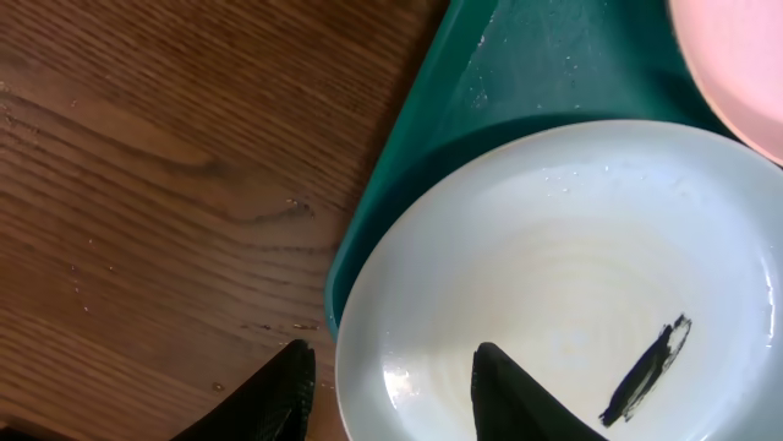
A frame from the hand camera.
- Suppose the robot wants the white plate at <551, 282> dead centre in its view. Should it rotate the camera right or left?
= right
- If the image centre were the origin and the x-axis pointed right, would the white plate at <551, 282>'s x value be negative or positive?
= positive
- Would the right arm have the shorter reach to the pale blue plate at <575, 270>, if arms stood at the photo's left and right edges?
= yes
